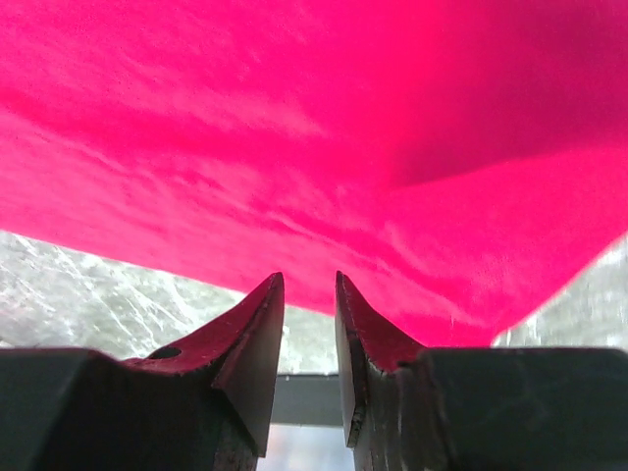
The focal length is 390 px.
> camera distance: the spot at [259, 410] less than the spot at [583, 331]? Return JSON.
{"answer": true}
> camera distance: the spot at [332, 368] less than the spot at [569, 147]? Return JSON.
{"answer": false}
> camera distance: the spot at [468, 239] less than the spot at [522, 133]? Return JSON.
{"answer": false}
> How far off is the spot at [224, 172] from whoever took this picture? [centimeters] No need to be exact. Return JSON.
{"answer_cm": 18}
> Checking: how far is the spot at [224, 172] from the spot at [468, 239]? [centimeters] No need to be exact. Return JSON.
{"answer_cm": 12}
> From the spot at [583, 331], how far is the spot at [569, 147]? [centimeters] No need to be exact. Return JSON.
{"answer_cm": 13}
